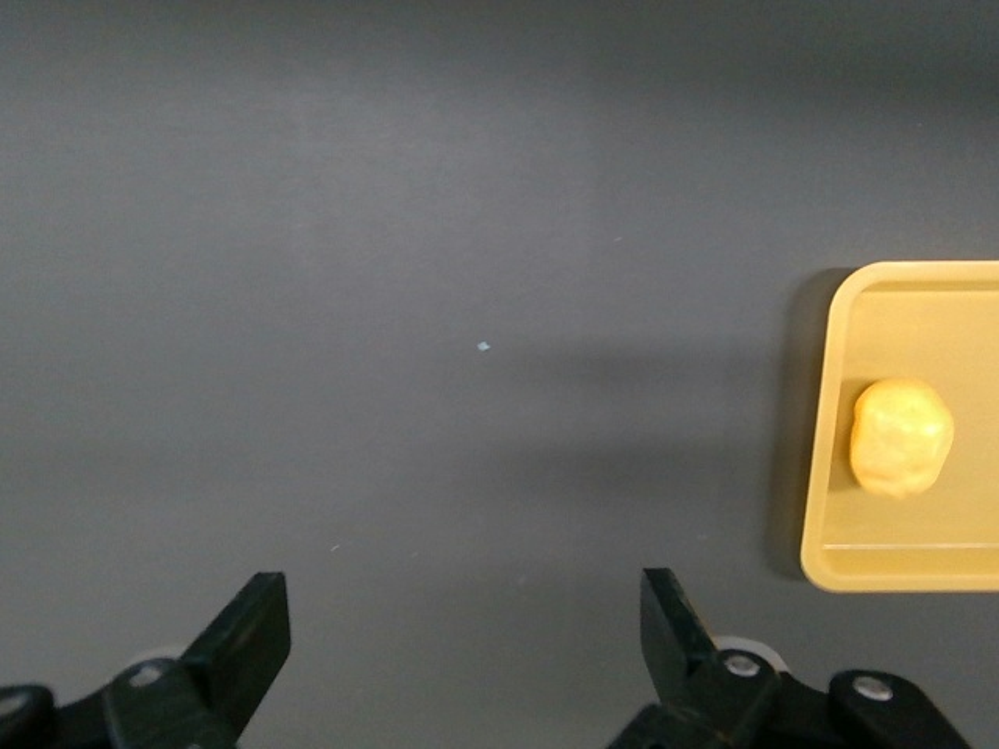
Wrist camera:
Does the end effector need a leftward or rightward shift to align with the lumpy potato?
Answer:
Right
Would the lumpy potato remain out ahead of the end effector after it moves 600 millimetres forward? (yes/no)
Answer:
No
